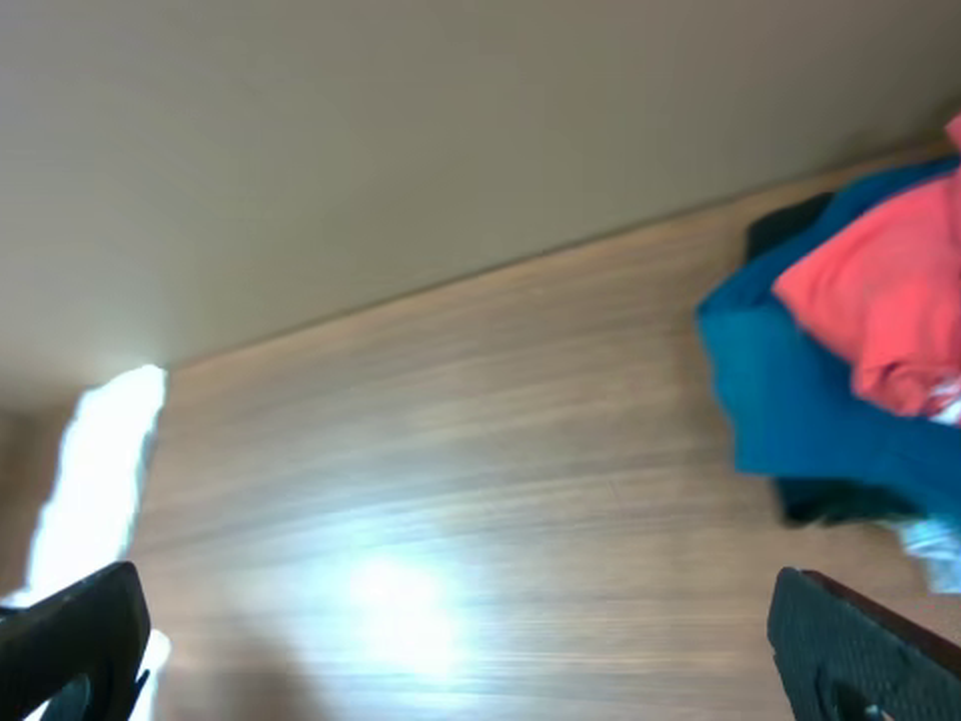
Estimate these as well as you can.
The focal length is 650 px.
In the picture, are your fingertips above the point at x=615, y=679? Yes.
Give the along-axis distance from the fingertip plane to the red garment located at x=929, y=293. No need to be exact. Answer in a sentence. The fingertips would draw even with the red garment after a forward move of 0.27 m.
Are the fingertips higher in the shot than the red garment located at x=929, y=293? No.
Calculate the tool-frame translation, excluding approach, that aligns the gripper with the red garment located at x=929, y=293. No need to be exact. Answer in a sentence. Aligning the claw with the red garment located at x=929, y=293 in the gripper's own frame takes 0.25 m right and 0.04 m down.
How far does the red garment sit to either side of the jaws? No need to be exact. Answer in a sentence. The side offset from the fingertips to the red garment works out to 0.25 m right.
